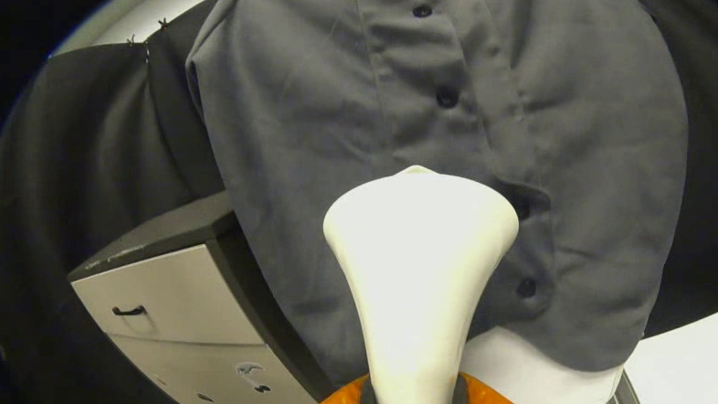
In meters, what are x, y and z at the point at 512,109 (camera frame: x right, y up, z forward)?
(0.108, 0.085, 0.189)

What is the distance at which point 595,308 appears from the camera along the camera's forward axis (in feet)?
0.590

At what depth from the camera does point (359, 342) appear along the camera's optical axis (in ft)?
0.751

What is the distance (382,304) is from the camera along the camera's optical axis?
122 mm

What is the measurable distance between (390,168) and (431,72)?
0.308 ft

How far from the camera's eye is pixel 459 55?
195mm

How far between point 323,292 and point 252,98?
0.218 m

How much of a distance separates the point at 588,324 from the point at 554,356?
5.2 centimetres

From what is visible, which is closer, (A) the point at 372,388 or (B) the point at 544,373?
(A) the point at 372,388

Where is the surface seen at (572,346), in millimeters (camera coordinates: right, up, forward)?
(197, -150, 188)

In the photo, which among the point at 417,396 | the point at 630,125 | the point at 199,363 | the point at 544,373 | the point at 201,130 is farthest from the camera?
the point at 201,130

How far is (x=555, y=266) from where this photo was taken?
193mm

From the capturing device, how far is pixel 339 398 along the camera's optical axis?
100 mm

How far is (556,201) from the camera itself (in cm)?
18.8

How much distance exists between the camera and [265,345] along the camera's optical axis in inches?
11.21

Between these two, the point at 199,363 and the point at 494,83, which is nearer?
the point at 494,83

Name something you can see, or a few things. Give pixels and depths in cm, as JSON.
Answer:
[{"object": "grey drawer cabinet", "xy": [184, 329], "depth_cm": 30.4}, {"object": "grey shirt", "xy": [442, 127], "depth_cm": 20.5}, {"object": "garment steamer", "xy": [417, 284], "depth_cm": 12.0}]

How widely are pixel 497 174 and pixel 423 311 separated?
13.7cm
